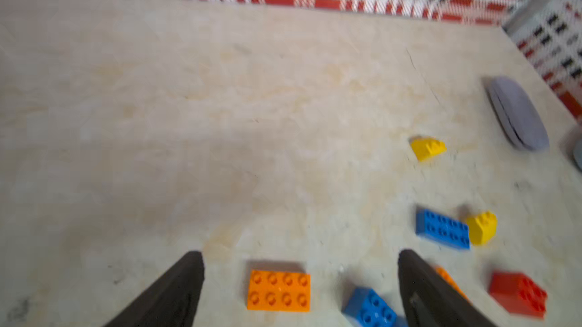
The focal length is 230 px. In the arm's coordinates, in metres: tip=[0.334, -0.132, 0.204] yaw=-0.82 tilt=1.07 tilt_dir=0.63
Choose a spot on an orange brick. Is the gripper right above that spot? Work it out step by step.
Orange brick: pixel (279, 291)
Going straight down, the gripper lands at: (264, 281)
Error right in the picture ≈ 0.014 m
Error up in the picture ≈ -0.008 m
Picture right, in the arm's axes = (cos(yaw), sin(yaw)) = (cos(-0.82), sin(-0.82)) = (0.682, -0.731)
Picture up, in the arm's axes = (-sin(yaw), cos(yaw)) = (0.731, 0.682)
Move = error right × picture right + error up × picture up = 0.014 × (0.682, -0.731) + (-0.008) × (0.731, 0.682) = (0.004, -0.016) m
Goal = tip + move = (0.334, -0.132) + (0.004, -0.016) = (0.338, -0.148) m
Length of the move = √(0.004² + (-0.016)²) = 0.016 m
Lined up (within 0.02 m)? 0.016 < 0.02, so yes
